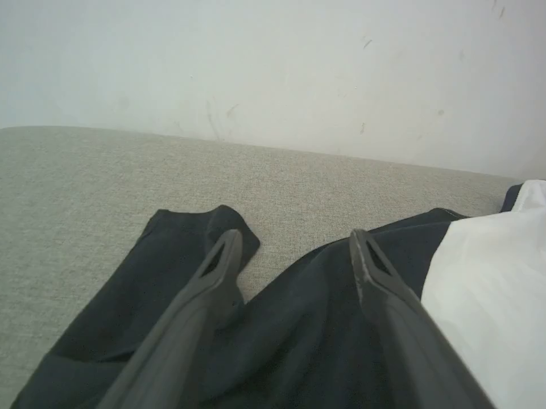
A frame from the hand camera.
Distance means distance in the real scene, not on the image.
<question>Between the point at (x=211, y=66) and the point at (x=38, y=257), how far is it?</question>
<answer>Best guess: 354 millimeters.</answer>
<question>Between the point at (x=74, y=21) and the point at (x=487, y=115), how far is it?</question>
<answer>Best guess: 667 millimeters.</answer>
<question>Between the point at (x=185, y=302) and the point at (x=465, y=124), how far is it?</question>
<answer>Best guess: 547 millimeters.</answer>
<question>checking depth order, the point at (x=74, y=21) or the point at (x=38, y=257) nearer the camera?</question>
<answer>The point at (x=38, y=257), by the look of it.</answer>
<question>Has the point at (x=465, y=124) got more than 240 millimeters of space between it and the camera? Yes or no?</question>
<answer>yes</answer>
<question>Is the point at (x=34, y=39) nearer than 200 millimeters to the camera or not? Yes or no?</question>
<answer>no</answer>
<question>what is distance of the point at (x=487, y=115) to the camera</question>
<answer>439 millimeters from the camera.</answer>
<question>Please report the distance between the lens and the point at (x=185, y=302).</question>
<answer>Approximately 74 millimeters.</answer>
